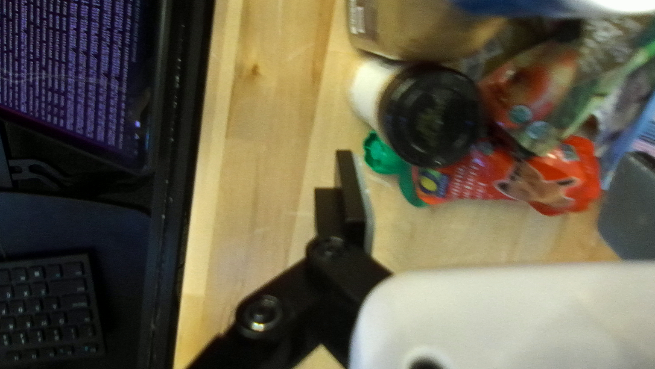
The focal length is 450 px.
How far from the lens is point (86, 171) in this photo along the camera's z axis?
43.60 inches

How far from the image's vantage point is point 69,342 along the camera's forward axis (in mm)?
522

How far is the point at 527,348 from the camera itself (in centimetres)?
7.5

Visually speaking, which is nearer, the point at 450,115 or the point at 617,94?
the point at 450,115

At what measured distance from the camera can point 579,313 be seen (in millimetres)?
81

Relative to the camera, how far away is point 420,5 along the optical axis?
0.154m

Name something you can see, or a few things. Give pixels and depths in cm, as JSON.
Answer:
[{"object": "red pouch", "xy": [499, 178], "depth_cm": 28.6}, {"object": "screen", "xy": [47, 33], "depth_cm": 27.8}, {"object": "black-lidded jar", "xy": [431, 113], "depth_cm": 19.3}]

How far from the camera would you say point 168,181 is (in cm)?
29.9

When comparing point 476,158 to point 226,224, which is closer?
point 476,158

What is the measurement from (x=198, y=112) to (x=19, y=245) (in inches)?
14.27

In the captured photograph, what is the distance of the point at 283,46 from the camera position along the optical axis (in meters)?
0.278

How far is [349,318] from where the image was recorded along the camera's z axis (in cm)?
10.5

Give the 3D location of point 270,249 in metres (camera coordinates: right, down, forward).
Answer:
(-0.041, 0.047, 0.324)

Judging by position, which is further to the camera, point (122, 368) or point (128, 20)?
point (122, 368)

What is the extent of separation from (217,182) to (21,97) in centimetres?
15.3

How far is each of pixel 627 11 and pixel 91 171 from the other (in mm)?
1214

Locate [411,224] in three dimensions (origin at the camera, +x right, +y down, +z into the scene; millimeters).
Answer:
(61, 29, 333)

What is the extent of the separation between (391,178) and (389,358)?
0.245 meters
